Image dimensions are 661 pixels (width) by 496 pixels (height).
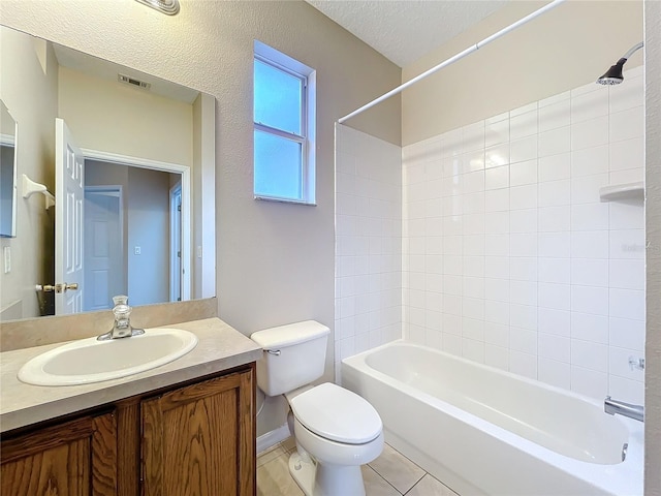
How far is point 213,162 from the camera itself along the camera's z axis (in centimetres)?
144

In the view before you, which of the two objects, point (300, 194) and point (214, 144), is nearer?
point (214, 144)

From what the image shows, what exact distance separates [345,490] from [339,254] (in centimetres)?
127

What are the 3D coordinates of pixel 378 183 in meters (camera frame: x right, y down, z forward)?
(0.38, -0.51, 2.26)

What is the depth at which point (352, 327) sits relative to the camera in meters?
2.10

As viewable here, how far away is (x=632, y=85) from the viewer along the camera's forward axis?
1.40m

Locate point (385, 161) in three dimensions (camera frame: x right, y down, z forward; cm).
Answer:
(45, -70, 232)

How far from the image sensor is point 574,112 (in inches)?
62.5

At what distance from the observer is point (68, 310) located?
1.11 metres

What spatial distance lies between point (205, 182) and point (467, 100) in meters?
1.86

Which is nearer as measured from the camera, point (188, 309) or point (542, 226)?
point (188, 309)

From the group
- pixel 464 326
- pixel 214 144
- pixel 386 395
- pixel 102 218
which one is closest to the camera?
pixel 102 218

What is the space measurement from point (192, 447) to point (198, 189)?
42.1 inches

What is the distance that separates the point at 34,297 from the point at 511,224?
2399mm

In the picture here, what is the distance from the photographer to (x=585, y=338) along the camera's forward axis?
1569 millimetres

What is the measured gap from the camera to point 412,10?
1.84m

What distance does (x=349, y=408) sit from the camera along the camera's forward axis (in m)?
1.37

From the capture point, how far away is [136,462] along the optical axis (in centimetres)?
79

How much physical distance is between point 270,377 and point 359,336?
2.80 feet

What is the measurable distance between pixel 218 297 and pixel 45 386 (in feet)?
2.50

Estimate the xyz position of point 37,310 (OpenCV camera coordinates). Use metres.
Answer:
(-1.07, 0.23, 1.05)

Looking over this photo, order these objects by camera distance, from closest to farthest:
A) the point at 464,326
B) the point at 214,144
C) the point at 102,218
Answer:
the point at 102,218, the point at 214,144, the point at 464,326

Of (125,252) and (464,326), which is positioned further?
(464,326)
